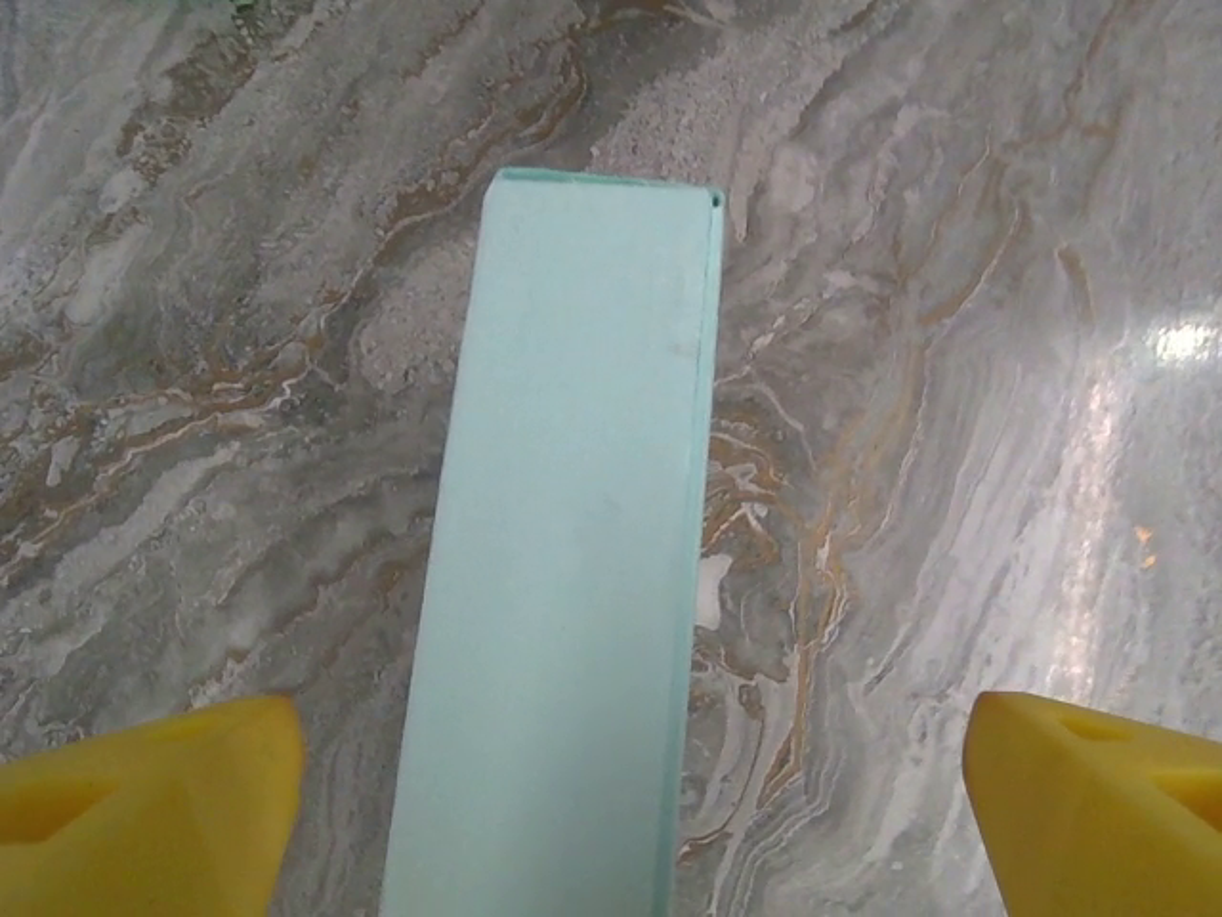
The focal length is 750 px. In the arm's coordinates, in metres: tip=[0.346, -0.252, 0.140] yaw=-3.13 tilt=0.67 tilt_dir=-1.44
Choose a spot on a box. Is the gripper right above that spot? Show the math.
Box: at (573, 574)
Where the gripper would land: (642, 723)
Offset right in the image ≈ -0.011 m
Offset up in the image ≈ 0.022 m
Image right, in the arm's axes = (cos(yaw), sin(yaw)) = (cos(-3.13), sin(-3.13)) = (-1.000, -0.012)
Image up, in the arm's axes = (-sin(yaw), cos(yaw)) = (0.012, -1.000)
Move = offset right * image right + offset up * image up = -0.011 * (-1.000, -0.012) + 0.022 * (0.012, -1.000) = (0.011, -0.022) m
New position = tip + move = (0.346, -0.252) + (0.011, -0.022) = (0.357, -0.274) m
Length of the move = sqrt(0.011^2 + (-0.022)^2) = 0.025 m
Lined up (within 0.02 m)? 0.025 >= 0.02, so no
